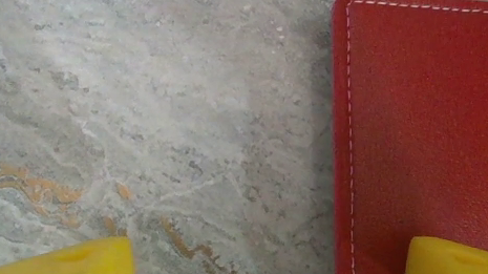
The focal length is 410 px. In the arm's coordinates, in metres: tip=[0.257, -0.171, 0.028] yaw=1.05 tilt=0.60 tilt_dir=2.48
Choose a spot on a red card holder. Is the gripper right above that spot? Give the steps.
Red card holder: pixel (446, 141)
Where the gripper would land: (265, 248)
Error right in the picture: about 0.044 m
Error up in the picture: about 0.026 m
Picture right, in the arm's axes = (cos(yaw), sin(yaw)) = (cos(1.05), sin(1.05)) = (0.498, 0.867)
Picture up, in the arm's axes = (-sin(yaw), cos(yaw)) = (-0.867, 0.498)
Move = error right * picture right + error up * picture up = 0.044 * (0.498, 0.867) + 0.026 * (-0.867, 0.498) = (-0.001, 0.051) m
Goal = tip + move = (0.257, -0.171) + (-0.001, 0.051) = (0.256, -0.120) m
Distance to move = sqrt((-0.001)^2 + 0.051^2) = 0.051 m
Lined up (within 0.02 m)? 0.051 >= 0.02, so no
